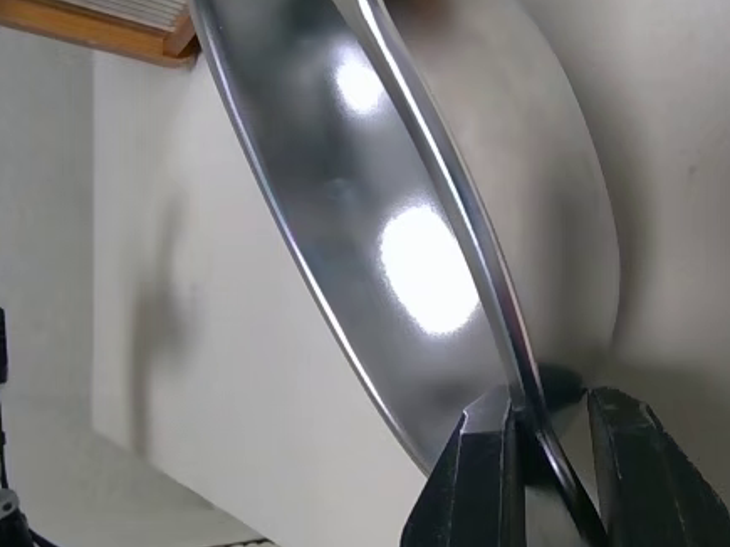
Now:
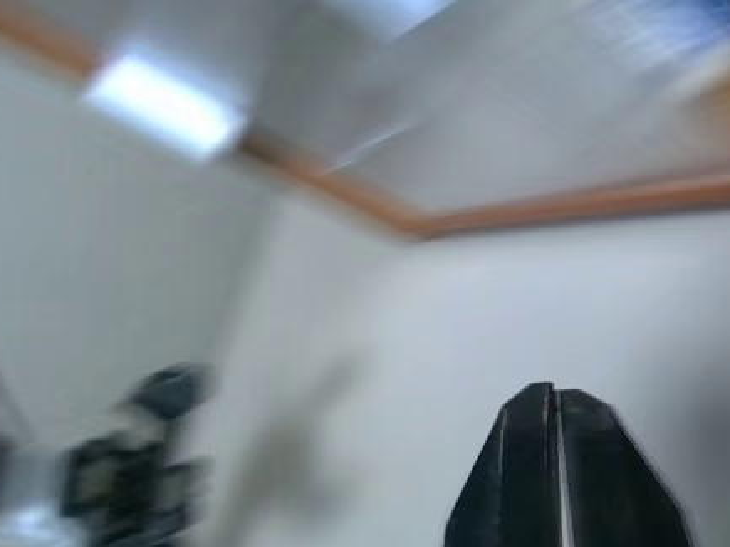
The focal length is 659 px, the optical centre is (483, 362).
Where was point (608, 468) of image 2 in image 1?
on the gripper
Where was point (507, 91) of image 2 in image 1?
out of view
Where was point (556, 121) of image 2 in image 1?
out of view
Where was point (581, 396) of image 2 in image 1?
on the gripper
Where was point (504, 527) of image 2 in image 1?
on the gripper
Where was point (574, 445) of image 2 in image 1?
on the gripper
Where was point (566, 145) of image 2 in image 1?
out of view
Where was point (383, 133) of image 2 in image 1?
out of view
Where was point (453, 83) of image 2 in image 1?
out of view
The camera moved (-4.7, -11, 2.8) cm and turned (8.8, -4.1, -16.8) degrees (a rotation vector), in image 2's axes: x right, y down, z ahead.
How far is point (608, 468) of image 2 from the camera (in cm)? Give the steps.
Match in image 1: it moves with the camera, so can't triangulate
Depth by eye ≈ 8.5 cm
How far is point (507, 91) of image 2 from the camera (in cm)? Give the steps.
Match in image 1: out of view, so can't triangulate
Depth by eye ≈ 21.7 cm
